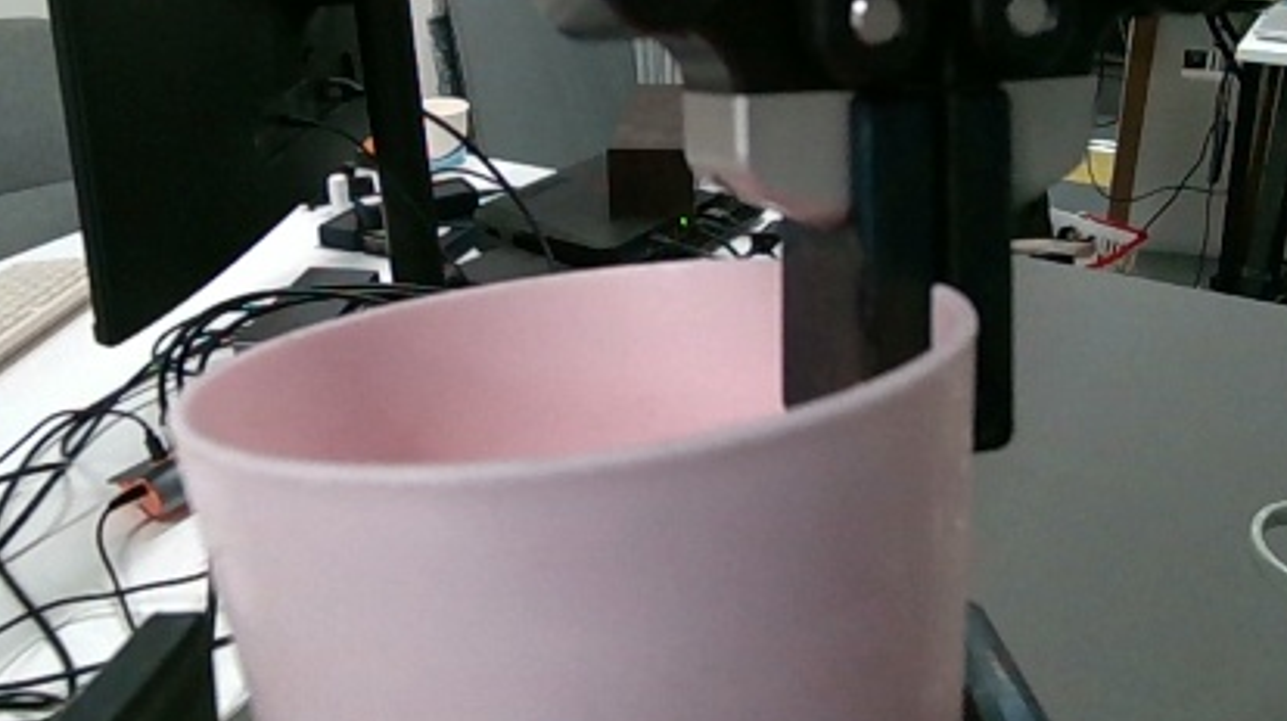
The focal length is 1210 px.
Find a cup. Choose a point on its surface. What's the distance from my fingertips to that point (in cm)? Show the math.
Where the fingertips would meet: at (571, 682), depth ≈ 16.4 cm
Cup: at (598, 626), depth ≈ 8.9 cm
Ahead = object depth - fingertip depth = 8.9 - 16.4 = -7.5 cm
Right of the fingertips ≈ 0.7 cm
Down from the fingertips ≈ -3.3 cm
Distance = √(ahead² + right² + down²) = √((-7.5)² + 0.7² + (-3.3)²) = 8.2 cm
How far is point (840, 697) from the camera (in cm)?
9.8
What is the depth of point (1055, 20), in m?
0.136
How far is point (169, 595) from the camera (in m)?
0.719
